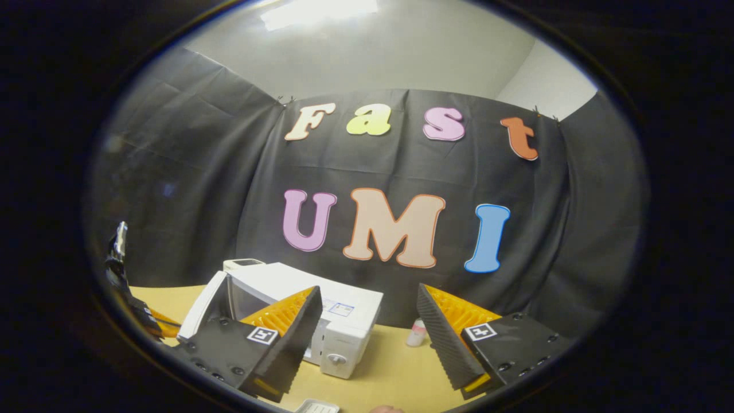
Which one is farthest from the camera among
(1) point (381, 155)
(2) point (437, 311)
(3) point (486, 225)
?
(1) point (381, 155)

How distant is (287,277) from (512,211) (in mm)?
875

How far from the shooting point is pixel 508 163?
22.08 inches

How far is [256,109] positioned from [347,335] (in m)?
1.257

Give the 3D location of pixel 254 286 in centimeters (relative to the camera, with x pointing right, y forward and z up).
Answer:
(-30.9, 38.7, -23.2)

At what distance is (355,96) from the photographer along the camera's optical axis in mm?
823

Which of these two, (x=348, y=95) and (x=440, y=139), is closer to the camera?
(x=440, y=139)

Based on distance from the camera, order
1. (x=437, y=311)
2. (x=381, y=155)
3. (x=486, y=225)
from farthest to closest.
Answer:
(x=381, y=155) → (x=486, y=225) → (x=437, y=311)

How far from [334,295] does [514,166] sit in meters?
0.853

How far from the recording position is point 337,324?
30.4cm

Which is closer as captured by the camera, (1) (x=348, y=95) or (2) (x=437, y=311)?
(2) (x=437, y=311)

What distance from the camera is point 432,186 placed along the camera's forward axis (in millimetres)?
654

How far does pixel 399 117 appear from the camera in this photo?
731 millimetres

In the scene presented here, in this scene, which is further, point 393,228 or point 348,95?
point 348,95

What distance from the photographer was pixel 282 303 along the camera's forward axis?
10.7 centimetres

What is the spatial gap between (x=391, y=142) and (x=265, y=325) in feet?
2.557

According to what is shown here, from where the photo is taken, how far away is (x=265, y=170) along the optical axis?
0.883 metres

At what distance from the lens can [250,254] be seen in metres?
0.849

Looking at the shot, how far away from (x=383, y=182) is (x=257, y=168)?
0.734 m

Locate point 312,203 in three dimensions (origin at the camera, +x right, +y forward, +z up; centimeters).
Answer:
(-24.3, 77.5, 3.6)

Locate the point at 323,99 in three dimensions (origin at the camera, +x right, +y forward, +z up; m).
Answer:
(-0.271, 0.886, 0.760)

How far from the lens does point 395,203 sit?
2.249ft

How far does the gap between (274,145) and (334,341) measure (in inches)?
41.81
